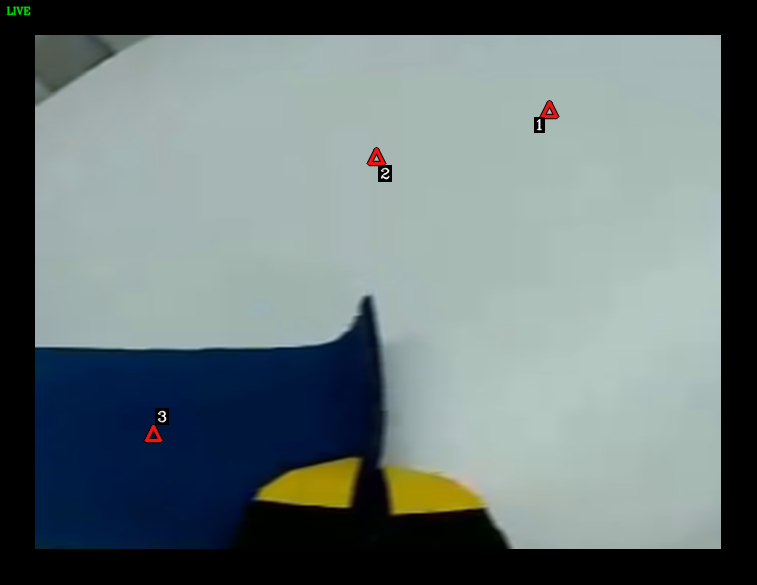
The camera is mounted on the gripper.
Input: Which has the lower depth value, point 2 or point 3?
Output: point 3
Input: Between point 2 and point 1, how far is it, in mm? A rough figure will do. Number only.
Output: 123
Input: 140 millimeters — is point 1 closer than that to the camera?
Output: no
